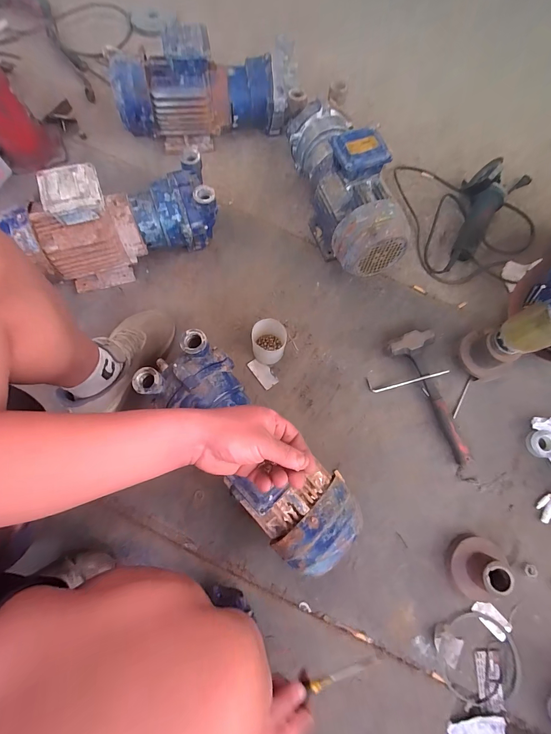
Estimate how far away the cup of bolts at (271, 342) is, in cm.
73.0
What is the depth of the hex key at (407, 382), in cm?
74.9
